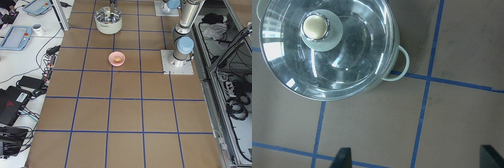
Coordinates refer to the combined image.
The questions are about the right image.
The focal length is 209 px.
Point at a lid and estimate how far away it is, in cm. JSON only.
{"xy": [356, 60], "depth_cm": 45.2}
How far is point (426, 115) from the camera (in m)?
0.508
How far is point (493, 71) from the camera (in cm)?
50.0
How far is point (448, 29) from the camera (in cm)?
50.2
